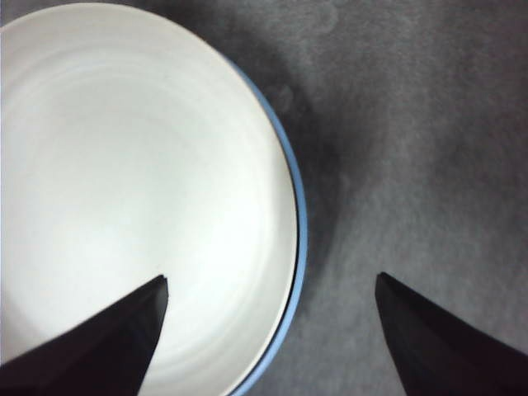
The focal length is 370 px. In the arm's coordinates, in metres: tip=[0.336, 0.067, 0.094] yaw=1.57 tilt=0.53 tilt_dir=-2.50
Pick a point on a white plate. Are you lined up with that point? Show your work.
White plate: pixel (145, 169)
Spot straight below the gripper: (302, 269)
Error right in the image ≈ -0.091 m
Error up in the image ≈ 0.047 m
Image right, in the arm's axes = (cos(yaw), sin(yaw)) = (cos(1.57), sin(1.57)) = (0.001, 1.000)
Image up, in the arm's axes = (-sin(yaw), cos(yaw)) = (-1.000, 0.001)
Move = error right × image right + error up × image up = -0.091 × (0.001, 1.000) + 0.047 × (-1.000, 0.001) = (-0.047, -0.091) m
Goal = tip + move = (0.336, 0.067) + (-0.047, -0.091) = (0.289, -0.024) m
Length of the move = √((-0.047)² + (-0.091)²) = 0.102 m
Lined up (within 0.02 m)? 0.102 ≥ 0.02, so no
